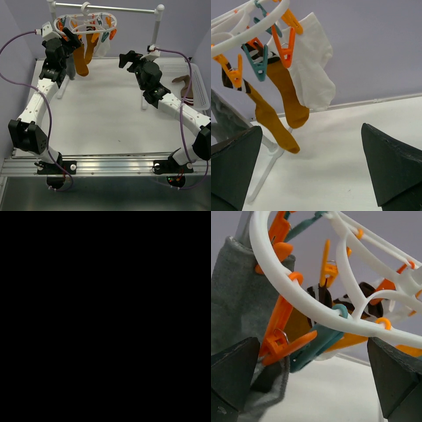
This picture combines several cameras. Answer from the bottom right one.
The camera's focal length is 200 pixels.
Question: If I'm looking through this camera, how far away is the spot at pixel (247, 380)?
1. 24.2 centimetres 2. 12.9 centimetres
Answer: 2.

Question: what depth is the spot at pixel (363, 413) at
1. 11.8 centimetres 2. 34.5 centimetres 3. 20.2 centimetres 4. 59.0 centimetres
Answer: 4.

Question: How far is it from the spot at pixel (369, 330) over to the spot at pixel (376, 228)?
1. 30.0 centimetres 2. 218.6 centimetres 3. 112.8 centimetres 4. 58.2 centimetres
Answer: 1.

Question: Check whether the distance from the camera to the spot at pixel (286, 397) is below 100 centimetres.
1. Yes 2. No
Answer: 1.

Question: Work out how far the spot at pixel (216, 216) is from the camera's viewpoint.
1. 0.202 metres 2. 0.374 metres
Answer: 2.

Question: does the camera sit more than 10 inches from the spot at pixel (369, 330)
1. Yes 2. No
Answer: 2.

